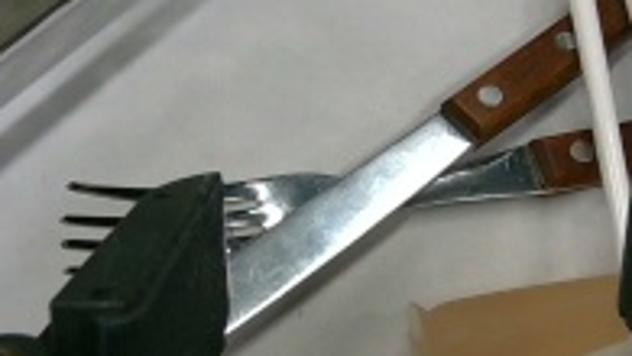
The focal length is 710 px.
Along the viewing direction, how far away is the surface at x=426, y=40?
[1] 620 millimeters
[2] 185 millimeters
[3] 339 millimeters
2
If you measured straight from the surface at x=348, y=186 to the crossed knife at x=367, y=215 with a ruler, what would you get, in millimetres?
8 millimeters
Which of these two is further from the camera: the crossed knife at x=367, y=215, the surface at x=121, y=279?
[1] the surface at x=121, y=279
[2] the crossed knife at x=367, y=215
2
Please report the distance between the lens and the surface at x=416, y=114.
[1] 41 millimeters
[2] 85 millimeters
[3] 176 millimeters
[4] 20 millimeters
3
